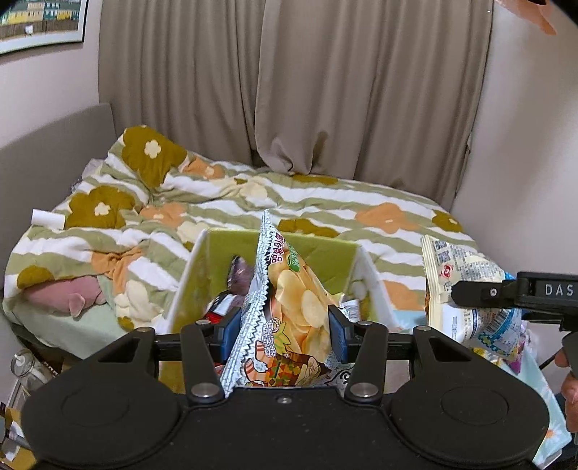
1. Say the depth of the spot at pixel column 258, row 80. Answer in inches. Leave out the unit.
42.9
2. Say the depth of the green box near column 324, row 253. Answer in inches. Leave out the unit.
17.0
3. Say the depth of the spot at pixel column 296, row 309. Answer in inches. Leave out the unit.
5.2
4. Say the depth of the spot at pixel column 495, row 131. Answer in inches. Leave out the unit.
39.8
5. Say the depth of the spot at pixel column 109, row 73. Answer in inches. Leave out the unit.
41.2
6. Say the depth of the spot at pixel column 442, row 349. Answer in inches. Leave out the unit.
3.3
7. How far off is the spot at pixel column 326, row 65 from whoever took this picture in inches? Leave out the unit.
42.4
8. How far away does the spot at pixel column 452, row 157 sit from the point where this was shot in inches? Leave out the unit.
52.4
